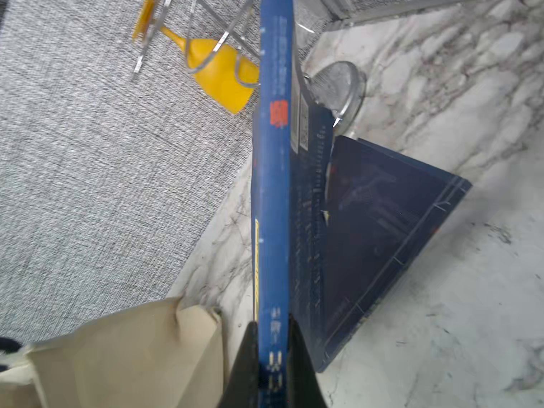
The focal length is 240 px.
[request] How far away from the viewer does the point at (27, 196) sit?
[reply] 49.6 cm
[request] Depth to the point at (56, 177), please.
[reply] 49.8 cm
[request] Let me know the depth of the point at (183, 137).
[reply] 54.5 cm
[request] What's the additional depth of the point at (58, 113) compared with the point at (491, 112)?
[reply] 25.7 cm
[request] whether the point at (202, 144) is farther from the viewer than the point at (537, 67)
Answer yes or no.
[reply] yes
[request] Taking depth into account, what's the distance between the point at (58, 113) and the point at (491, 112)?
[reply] 64.1 cm
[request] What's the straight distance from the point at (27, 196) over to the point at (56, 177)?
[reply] 6.9 cm
